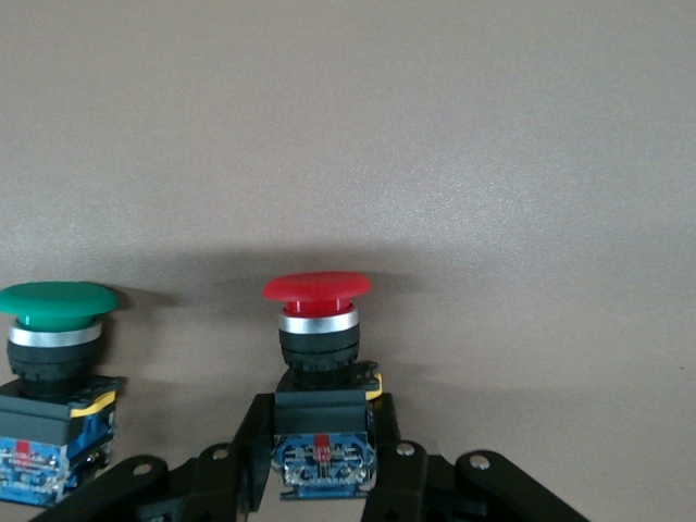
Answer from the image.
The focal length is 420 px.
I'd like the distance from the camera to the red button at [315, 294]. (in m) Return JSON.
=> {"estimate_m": 0.151}
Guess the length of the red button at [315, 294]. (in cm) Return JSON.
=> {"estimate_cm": 3.7}
